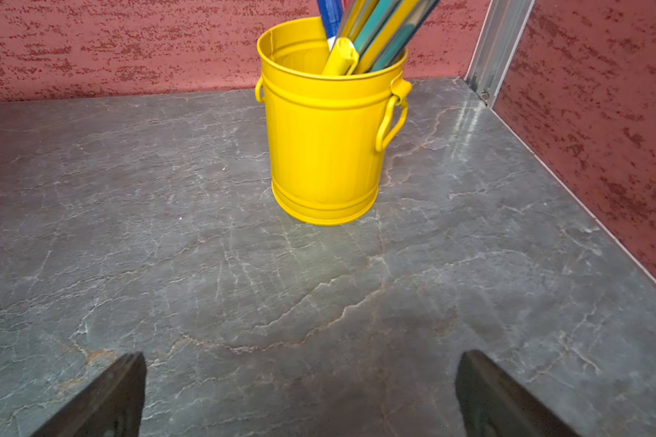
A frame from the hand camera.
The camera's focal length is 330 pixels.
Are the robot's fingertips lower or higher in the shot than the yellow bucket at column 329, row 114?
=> lower
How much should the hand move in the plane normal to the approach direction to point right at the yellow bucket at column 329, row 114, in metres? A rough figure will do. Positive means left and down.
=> -0.02, -0.04
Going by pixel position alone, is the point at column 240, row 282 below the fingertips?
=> no
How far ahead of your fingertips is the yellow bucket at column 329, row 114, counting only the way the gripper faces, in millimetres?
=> 129
